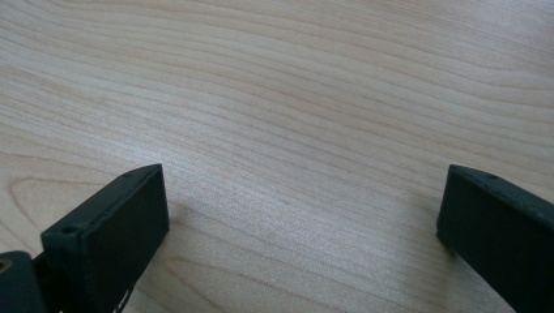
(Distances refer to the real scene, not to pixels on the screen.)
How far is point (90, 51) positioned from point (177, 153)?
0.075 m

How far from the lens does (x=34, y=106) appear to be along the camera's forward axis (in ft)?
0.396

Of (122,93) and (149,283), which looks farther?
(122,93)

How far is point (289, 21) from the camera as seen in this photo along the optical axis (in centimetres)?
14.4

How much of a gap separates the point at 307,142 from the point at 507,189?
6.3cm

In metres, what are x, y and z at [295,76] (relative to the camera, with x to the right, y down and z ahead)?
(0.009, -0.036, 0.127)

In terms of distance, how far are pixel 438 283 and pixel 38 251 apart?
0.430 ft

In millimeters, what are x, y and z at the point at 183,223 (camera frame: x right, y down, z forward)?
(-32, 23, 98)

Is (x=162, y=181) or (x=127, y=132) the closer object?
(x=162, y=181)

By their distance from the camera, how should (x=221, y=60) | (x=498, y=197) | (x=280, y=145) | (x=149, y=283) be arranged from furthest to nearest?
(x=221, y=60) > (x=280, y=145) > (x=149, y=283) > (x=498, y=197)

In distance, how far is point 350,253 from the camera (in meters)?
0.093

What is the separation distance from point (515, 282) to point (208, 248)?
0.083 meters

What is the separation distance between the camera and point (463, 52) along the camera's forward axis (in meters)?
0.133

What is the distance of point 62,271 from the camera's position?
0.054m

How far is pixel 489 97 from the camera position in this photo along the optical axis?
0.121 metres

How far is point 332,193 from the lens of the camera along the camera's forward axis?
0.103 metres

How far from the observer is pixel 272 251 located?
94mm

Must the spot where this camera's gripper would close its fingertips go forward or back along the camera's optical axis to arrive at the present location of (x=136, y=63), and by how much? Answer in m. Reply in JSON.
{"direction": "forward", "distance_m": 0.019}

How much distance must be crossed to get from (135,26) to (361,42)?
4.46 inches

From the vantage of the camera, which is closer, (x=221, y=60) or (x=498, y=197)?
(x=498, y=197)

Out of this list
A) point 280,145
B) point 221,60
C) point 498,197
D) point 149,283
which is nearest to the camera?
point 498,197

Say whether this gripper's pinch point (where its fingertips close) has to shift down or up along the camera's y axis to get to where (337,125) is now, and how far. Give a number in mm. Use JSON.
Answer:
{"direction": "up", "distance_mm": 19}

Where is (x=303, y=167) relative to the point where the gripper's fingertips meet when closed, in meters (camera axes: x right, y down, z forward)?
(0.001, -0.002, -0.005)

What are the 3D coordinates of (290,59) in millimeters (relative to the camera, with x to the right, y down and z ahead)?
(7, -45, 132)

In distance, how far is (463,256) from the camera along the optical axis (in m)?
0.077

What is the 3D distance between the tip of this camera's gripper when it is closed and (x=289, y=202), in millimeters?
16

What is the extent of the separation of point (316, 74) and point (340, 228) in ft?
0.225
